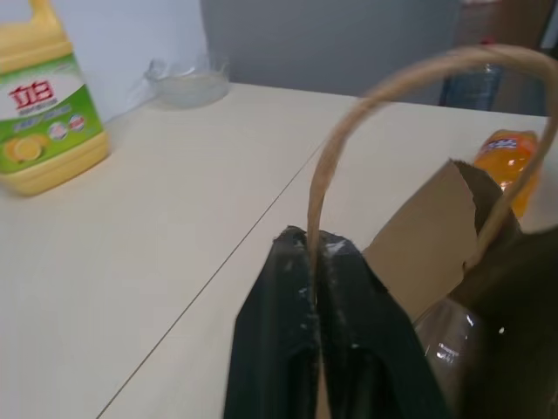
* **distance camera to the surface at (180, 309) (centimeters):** 29.4
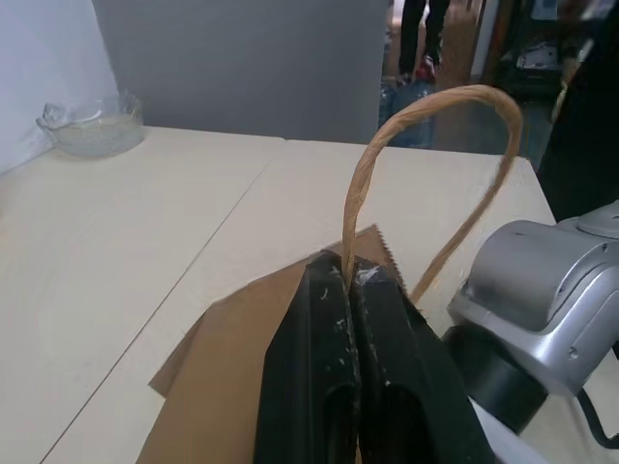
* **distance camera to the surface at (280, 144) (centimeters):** 65.8
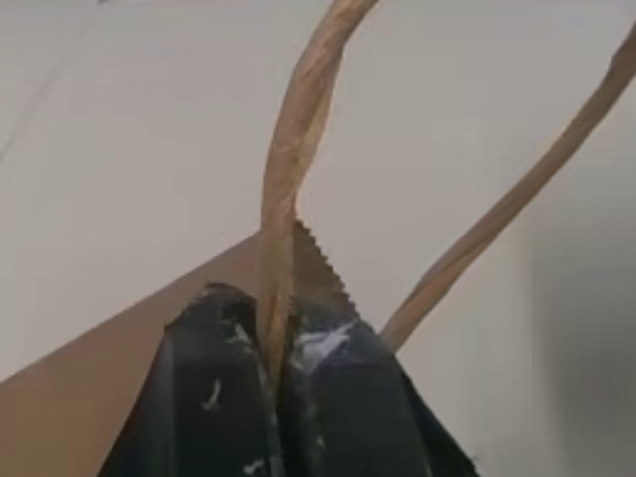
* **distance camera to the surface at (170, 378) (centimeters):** 7.2
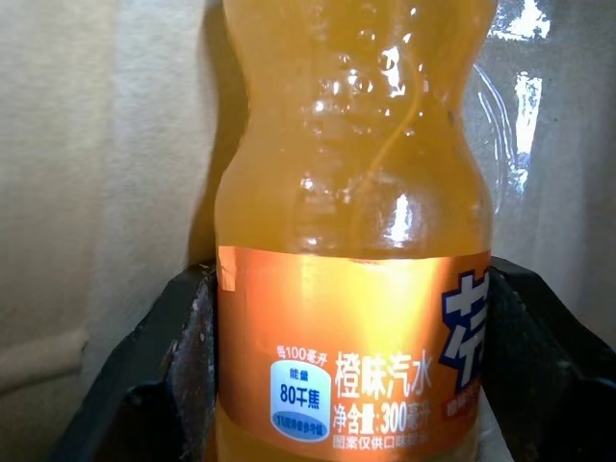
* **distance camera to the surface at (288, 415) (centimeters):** 6.7
